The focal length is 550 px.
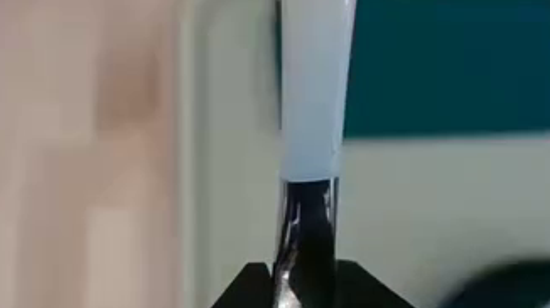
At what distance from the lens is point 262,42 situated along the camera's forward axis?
1.422 feet

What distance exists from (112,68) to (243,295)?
1.167 ft

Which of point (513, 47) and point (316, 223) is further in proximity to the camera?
point (513, 47)

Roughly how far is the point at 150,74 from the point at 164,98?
2.2cm

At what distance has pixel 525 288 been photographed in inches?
14.76

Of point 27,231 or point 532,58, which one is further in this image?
point 532,58

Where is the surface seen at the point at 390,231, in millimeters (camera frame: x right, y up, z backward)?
(82, -56, -398)

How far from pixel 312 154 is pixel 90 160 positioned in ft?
1.064

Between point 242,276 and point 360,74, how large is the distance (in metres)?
0.350

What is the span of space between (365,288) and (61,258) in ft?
1.039

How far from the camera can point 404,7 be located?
0.455 metres

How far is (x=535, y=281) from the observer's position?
378 millimetres

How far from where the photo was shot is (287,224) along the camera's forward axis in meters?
0.096

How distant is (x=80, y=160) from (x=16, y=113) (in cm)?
6.1

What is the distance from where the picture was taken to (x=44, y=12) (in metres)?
0.417

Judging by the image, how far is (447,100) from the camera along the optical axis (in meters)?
0.435

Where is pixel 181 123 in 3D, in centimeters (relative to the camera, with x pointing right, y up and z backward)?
(-6.7, 2.1, -38.4)

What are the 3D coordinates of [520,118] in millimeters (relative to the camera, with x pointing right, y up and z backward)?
(187, 26, -441)

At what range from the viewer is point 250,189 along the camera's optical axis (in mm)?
393

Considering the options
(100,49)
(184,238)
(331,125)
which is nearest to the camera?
(331,125)

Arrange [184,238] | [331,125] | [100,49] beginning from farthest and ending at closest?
[100,49] > [184,238] > [331,125]

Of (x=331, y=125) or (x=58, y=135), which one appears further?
(x=58, y=135)

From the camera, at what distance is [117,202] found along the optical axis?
0.378 meters
